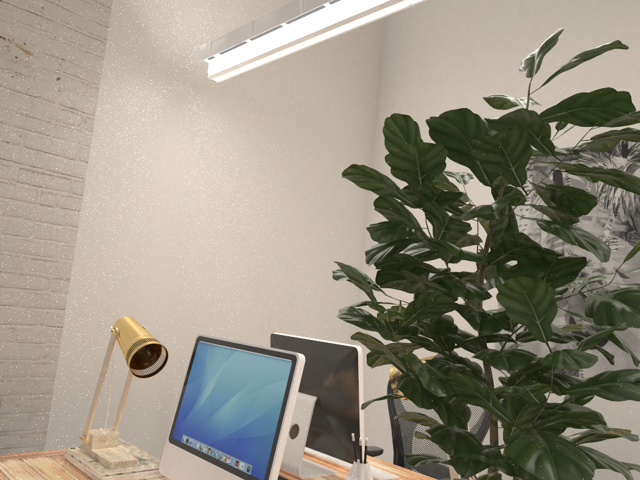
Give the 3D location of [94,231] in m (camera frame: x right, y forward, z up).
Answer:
(-1.07, 2.62, 0.08)

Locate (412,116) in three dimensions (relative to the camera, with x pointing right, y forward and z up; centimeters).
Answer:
(64, 380, 90)

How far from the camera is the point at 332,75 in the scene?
12.2 feet

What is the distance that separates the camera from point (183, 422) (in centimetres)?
163

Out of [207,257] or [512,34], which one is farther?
[512,34]

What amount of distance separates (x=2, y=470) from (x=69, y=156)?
1.39m

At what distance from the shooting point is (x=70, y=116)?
2544 mm

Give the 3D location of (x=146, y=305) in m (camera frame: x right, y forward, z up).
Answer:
(-0.88, 2.80, -0.29)

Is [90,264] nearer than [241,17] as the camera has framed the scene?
Yes

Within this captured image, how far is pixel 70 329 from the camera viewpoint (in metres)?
2.54

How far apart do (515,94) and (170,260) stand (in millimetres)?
2190

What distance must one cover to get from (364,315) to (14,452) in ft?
7.39

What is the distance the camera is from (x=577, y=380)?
76 centimetres

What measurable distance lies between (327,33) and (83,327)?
170cm

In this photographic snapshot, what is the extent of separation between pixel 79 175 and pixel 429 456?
231 centimetres

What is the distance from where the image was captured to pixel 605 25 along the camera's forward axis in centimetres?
295

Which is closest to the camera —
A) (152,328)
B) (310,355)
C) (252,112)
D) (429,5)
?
(310,355)

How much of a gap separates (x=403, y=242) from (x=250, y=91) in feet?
8.77

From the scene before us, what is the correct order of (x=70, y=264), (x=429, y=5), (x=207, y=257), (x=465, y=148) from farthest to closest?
(x=429, y=5), (x=207, y=257), (x=70, y=264), (x=465, y=148)

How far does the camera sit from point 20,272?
7.86 ft

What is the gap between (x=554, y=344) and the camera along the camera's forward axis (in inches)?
112

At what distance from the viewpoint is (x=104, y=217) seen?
2.65 m

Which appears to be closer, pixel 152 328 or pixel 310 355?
pixel 310 355
